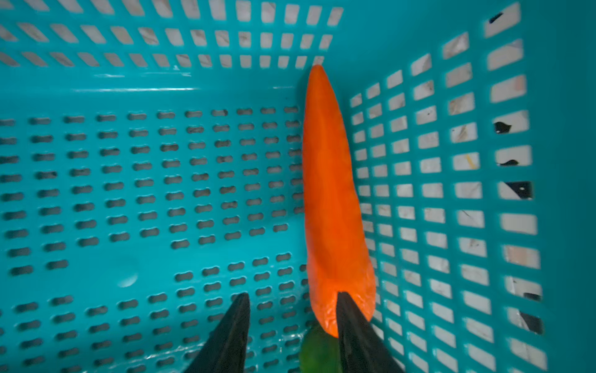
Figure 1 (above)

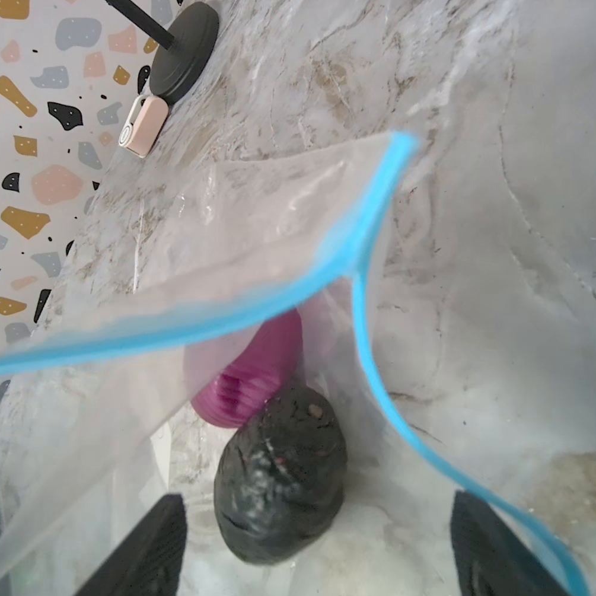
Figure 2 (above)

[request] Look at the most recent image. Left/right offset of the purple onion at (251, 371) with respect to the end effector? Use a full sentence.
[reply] The left-right offset of the purple onion at (251, 371) with respect to the end effector is 1.3 inches to the left.
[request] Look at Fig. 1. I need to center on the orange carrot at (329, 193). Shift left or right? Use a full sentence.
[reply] Relative to the end effector, the orange carrot at (329, 193) falls on the right.
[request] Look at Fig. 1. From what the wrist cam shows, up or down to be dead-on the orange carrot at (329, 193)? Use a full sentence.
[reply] From the wrist cam's viewpoint, getting the tool on the orange carrot at (329, 193) means going up.
